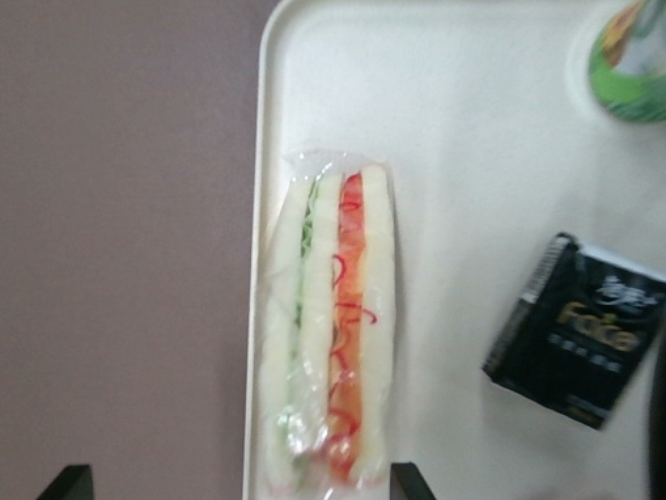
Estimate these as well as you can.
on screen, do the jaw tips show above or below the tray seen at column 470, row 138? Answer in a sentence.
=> The jaw tips appear below the tray seen at column 470, row 138 in the shot.
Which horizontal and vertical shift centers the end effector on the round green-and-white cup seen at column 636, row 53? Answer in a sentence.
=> Move the gripper 14.1 centimeters to the right and 13.8 centimeters up.
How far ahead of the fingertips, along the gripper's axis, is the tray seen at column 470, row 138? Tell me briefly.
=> Estimated 9.3 centimeters.
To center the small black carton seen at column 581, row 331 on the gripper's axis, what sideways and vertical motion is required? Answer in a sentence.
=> Move 13.6 centimeters to the right and 3.1 centimeters up to align with the small black carton seen at column 581, row 331.
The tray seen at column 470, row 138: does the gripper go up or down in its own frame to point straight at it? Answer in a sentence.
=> For pointing at the tray seen at column 470, row 138, the required vertical shift in the gripper's frame is up.
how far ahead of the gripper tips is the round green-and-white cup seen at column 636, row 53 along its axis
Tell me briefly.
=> 4.8 centimeters more.
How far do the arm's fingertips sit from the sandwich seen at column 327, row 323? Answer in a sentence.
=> The sandwich seen at column 327, row 323 is 9.6 centimeters away.
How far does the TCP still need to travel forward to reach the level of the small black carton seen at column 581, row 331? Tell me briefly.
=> 5.9 centimeters along the approach axis.
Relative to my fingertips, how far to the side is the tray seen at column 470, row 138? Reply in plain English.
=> For the tray seen at column 470, row 138: 9.8 centimeters to the right.
